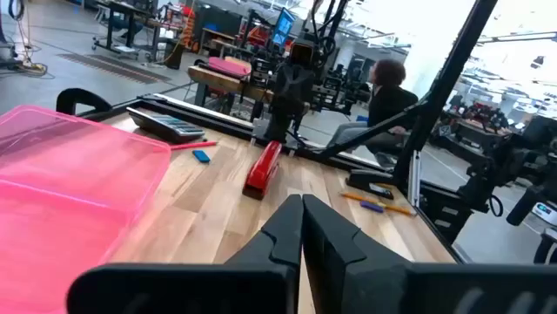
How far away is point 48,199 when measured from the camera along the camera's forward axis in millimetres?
331

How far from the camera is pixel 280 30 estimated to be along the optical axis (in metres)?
3.128

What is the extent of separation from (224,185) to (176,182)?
8.2 cm

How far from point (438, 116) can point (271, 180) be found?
0.470 m

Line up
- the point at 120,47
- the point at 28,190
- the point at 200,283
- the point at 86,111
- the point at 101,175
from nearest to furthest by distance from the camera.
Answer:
the point at 200,283 → the point at 28,190 → the point at 101,175 → the point at 86,111 → the point at 120,47

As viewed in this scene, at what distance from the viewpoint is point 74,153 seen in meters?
0.419

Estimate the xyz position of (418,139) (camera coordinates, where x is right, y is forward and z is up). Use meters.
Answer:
(0.361, 0.734, 0.052)

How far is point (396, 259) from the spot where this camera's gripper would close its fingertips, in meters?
0.052

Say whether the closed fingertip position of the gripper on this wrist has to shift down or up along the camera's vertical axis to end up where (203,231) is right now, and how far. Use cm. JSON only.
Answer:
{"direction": "down", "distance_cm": 7.6}

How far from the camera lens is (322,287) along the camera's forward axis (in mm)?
76

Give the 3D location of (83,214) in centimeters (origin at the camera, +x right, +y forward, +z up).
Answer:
(-23.3, 33.2, -6.5)

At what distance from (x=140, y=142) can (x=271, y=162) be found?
0.742 feet

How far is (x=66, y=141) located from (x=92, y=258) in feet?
0.715

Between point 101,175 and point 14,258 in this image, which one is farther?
point 101,175

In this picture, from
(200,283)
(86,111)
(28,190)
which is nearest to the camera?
(200,283)

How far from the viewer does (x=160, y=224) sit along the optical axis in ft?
1.174

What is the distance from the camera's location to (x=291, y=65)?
635mm

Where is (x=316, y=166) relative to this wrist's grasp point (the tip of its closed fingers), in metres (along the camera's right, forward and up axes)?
(0.084, 0.630, 0.001)

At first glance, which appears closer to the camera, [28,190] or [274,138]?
[28,190]

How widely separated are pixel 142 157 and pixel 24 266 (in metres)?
0.200

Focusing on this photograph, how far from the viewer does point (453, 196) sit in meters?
0.793

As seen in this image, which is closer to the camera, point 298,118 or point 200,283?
point 200,283

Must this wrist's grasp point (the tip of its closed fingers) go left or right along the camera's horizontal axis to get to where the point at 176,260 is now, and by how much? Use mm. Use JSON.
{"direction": "left", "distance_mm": 126}

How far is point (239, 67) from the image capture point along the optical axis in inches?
80.46

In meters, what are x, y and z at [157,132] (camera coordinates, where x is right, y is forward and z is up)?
(-0.261, 0.599, 0.057)

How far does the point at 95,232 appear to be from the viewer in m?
0.311

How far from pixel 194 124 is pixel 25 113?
392mm
